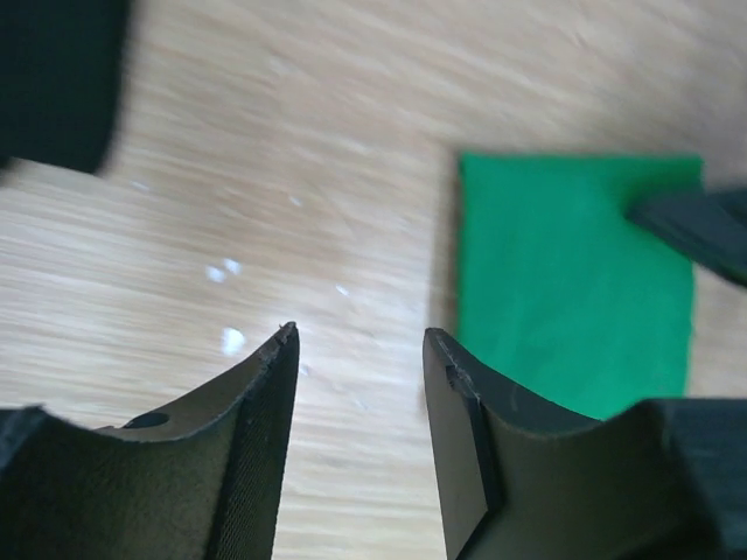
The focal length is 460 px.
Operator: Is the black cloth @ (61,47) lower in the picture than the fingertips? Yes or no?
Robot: no
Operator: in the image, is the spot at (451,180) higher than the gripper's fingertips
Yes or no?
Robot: yes
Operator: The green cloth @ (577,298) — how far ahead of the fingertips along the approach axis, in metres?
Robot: 0.095
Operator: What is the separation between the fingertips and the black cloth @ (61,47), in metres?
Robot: 0.196
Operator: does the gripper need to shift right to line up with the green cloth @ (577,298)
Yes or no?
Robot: yes
